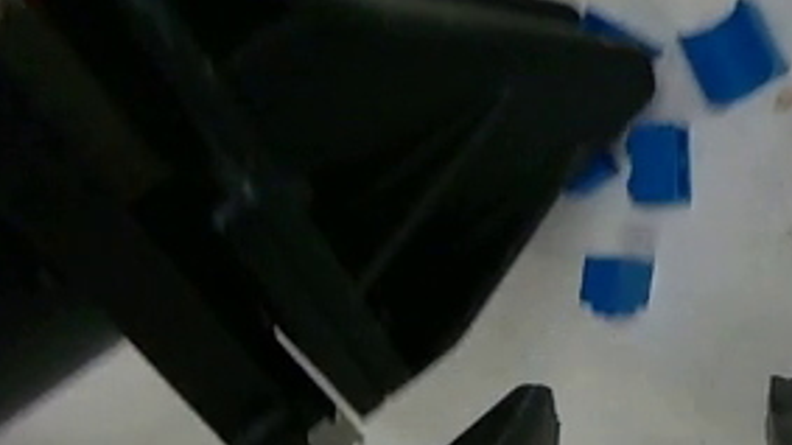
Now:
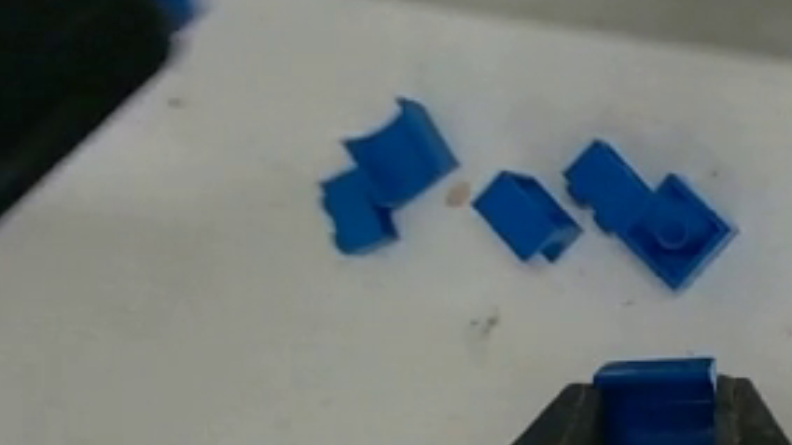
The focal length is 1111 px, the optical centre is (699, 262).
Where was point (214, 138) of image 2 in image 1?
hidden
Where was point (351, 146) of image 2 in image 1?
[683, 42]
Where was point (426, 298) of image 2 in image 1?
[742, 203]
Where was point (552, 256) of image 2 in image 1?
out of view
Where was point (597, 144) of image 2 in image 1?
out of view
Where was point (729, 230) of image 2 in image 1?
out of view
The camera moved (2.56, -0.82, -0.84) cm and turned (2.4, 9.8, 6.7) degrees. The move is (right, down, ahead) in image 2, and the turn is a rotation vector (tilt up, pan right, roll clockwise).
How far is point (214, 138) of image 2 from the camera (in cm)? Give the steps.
Match in image 1: hidden, so can't triangulate
Depth by eye ≈ 23.7 cm
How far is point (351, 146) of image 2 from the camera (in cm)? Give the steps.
Match in image 1: (683, 42)
Lens distortion: small
Without the rotation = (683, 42) rotated by (-2.4, -9.8, -6.7) degrees = (468, 101)
Parallax in x = 468 − 351 = 117 px
Pixels from centre = 468 − 699 = -231 px
Depth = (focal length × move right − pixels from centre × move ahead) / parallax = (1111 × 2.56 − (-231) × (-0.84)) / 117 = (2844.16 − 194.04) / 117 = 2650.12 / 117 = 22.7 cm
